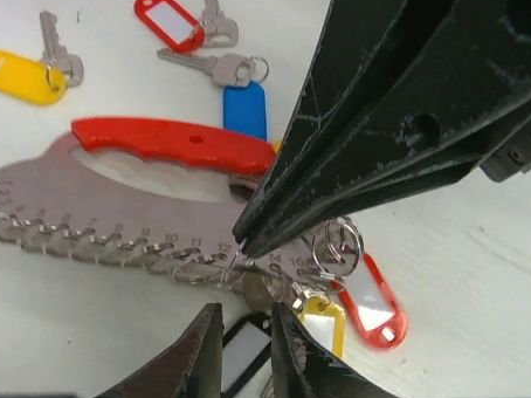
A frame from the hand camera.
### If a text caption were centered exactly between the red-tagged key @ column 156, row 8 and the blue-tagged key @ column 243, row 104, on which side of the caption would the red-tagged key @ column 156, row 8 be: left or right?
Left

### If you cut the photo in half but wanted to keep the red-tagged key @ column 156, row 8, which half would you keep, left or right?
Left

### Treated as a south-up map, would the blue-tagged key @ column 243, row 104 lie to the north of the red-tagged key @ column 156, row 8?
Yes

